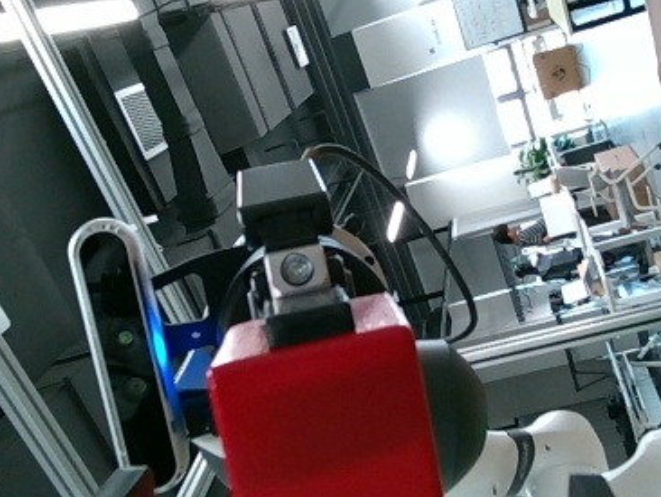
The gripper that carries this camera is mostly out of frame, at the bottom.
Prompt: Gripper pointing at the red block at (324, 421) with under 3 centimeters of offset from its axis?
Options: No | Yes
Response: Yes

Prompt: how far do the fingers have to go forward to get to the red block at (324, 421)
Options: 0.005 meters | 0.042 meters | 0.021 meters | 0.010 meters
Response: 0.042 meters

